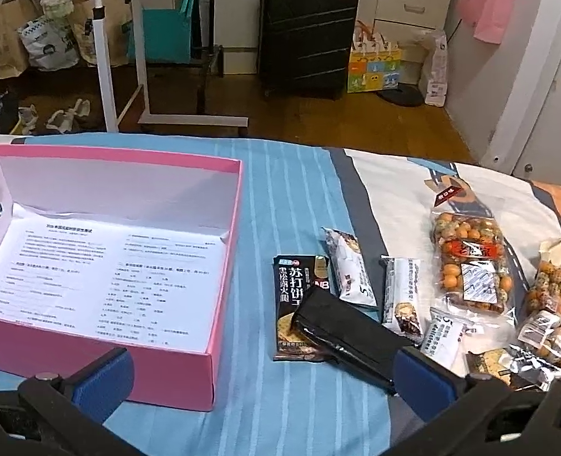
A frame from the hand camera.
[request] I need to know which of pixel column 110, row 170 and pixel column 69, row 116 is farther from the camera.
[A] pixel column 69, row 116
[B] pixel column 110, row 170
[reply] A
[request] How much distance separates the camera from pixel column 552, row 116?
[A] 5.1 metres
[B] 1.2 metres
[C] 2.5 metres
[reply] B
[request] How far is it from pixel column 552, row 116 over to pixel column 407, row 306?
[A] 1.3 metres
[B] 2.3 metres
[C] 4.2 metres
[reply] A
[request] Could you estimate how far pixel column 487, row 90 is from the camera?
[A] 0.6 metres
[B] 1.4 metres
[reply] B
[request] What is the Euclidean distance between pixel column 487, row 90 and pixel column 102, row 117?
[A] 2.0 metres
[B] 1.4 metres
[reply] B
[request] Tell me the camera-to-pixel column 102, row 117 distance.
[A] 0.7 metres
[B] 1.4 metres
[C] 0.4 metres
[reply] B
